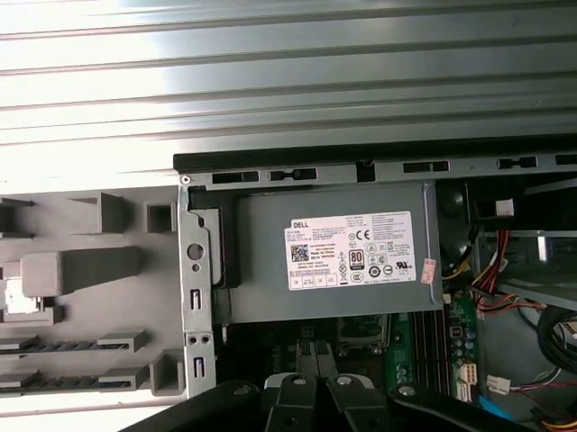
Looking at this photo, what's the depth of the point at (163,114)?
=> Approximately 38.0 cm
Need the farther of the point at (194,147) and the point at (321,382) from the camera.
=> The point at (194,147)
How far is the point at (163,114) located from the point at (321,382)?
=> Approximately 34.2 cm
